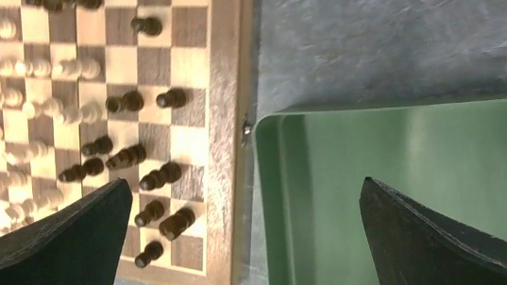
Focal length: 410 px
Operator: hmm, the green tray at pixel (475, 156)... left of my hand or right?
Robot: right
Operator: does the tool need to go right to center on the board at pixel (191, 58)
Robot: Nope.
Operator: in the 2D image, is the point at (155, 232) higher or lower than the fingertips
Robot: Lower.
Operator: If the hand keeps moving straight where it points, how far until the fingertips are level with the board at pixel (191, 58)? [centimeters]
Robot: 17
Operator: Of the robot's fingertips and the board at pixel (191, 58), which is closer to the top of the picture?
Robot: The board at pixel (191, 58).
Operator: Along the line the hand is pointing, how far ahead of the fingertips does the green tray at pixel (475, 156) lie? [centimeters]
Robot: 9
